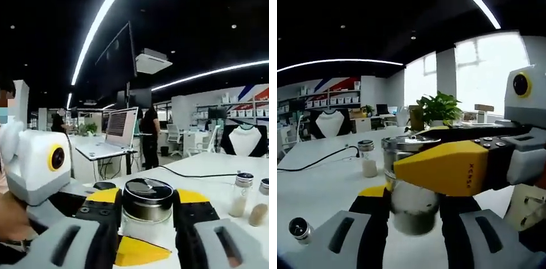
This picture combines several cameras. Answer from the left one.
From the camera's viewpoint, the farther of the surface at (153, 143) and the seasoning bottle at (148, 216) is the surface at (153, 143).
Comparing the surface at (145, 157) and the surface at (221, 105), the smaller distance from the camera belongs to the surface at (145, 157).
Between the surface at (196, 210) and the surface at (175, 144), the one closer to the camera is the surface at (196, 210).
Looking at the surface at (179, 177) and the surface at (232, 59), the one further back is the surface at (232, 59).
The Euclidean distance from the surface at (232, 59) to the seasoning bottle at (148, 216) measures 4.23 m.
